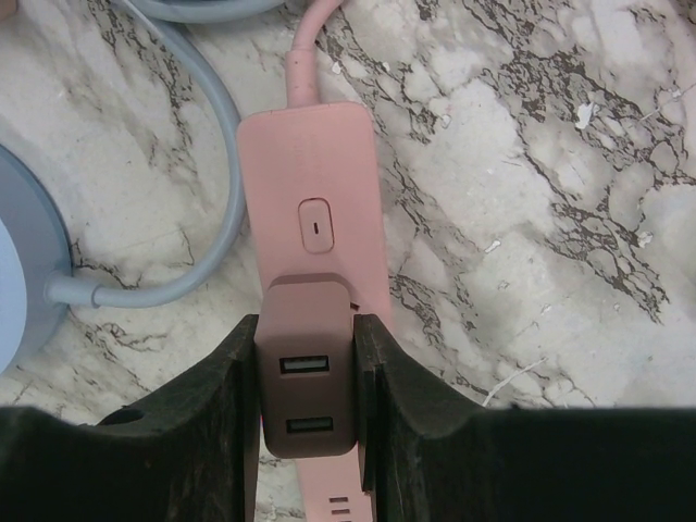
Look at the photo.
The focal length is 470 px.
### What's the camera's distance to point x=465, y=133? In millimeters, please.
That's 174mm.

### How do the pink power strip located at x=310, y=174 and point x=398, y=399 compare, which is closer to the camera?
It looks like point x=398, y=399 is nearer.

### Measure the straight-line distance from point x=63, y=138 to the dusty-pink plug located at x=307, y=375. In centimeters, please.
13.3cm or so.

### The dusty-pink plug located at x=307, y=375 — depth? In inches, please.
Somewhere near 4.8in.

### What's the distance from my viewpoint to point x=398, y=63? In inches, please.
6.6in or so.

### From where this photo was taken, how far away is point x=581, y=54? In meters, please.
Maybe 0.166m.

